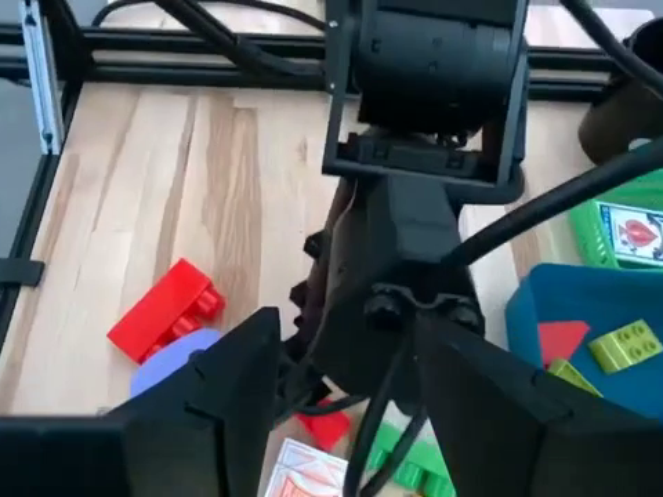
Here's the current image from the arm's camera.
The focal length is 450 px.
Question: what is distance of the green brick at [626, 345] to the camera
Answer: The depth is 407 mm.

Question: What does the green brick at [626, 345] measure across?
Answer: That'd be about 33 mm.

Question: What length does the green brick at [626, 345] have?
Answer: Around 56 mm, longest side.

